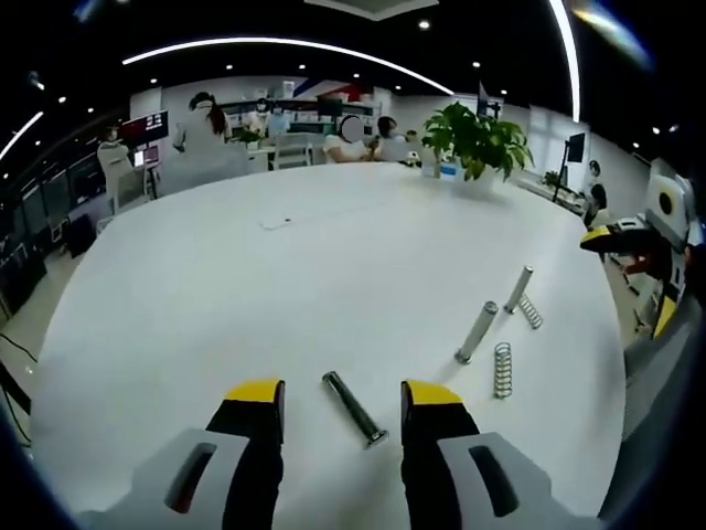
[request] Let me know the depth of the spot at pixel column 525, row 395. In cm, please. Just the number.
[reply] 13.2
[request] From where this photo was taken, how far away is the spot at pixel column 297, row 409 in cm? Just the number.
[reply] 13.5
[request] Camera-to-spot at pixel column 545, row 281 range in cm? Just the number.
[reply] 27.7
[request] which of the spot at pixel column 220, row 298 and the spot at pixel column 535, row 197 does the camera see from farther away
[reply] spot at pixel column 535, row 197
[request] How far into the scene is the spot at pixel column 403, row 309, counting from the camera in cm? Just the number.
[reply] 22.3
[request] Find the distance between the spot at pixel column 291, row 351 and the camera. In cm, please. Just the number.
[reply] 17.6
[request] How far apart, point to point, are the spot at pixel column 291, row 351 and the spot at pixel column 220, row 298 in cm? Just the number.
[reply] 10.9
